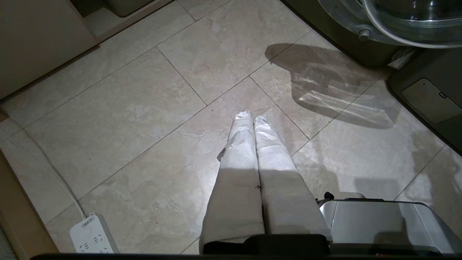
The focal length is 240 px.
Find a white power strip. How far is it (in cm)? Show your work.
Location: (92, 236)
Edge pixels: (74, 246), (109, 231)
Size in pixels = √((109 − 74)² + (246 − 231)²) = 38 px
Physical size ≈ 10.8 cm
Depth = focal length × physical size ÷ size in pixels = 240 × 10.8 ÷ 38 = 68.2 cm
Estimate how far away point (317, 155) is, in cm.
82.3
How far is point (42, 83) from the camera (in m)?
0.87
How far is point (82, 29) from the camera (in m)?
0.81
